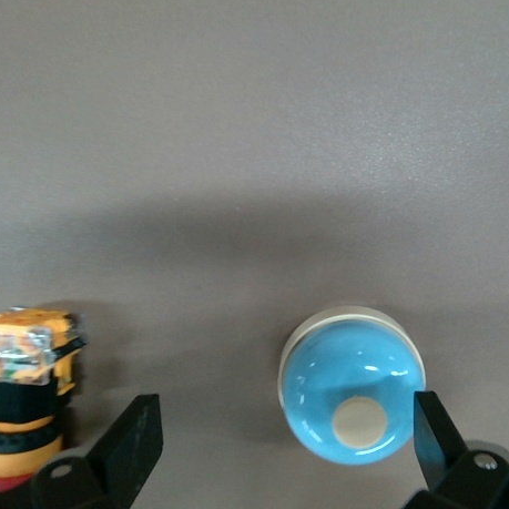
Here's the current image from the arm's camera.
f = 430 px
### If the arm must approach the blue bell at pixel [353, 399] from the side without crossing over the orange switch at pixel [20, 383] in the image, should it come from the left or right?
Right.

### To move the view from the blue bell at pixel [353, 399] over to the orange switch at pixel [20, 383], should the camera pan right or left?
Left.

